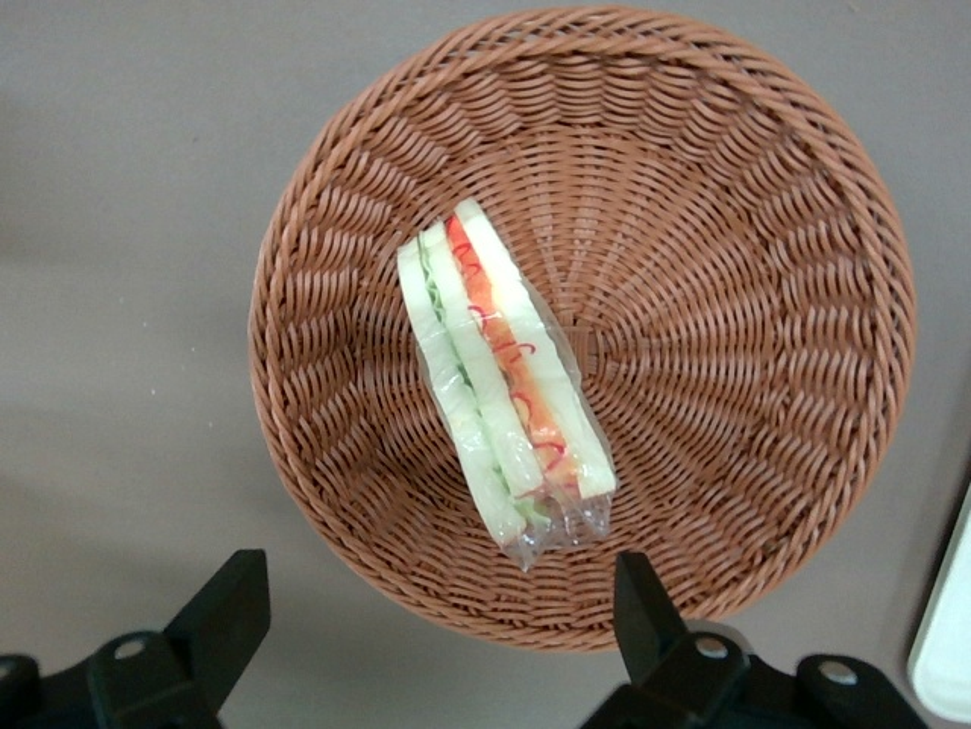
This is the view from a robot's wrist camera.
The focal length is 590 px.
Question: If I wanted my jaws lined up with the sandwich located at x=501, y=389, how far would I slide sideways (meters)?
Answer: right by 0.017 meters

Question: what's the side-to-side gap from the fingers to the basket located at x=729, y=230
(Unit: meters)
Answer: right by 0.129 meters

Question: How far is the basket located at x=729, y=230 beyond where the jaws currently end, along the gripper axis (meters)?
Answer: 0.138 meters

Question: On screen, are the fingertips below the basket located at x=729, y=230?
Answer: yes

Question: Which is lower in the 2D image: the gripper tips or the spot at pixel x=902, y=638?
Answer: the spot at pixel x=902, y=638

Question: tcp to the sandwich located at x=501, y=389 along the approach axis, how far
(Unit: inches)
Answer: 2.3 inches

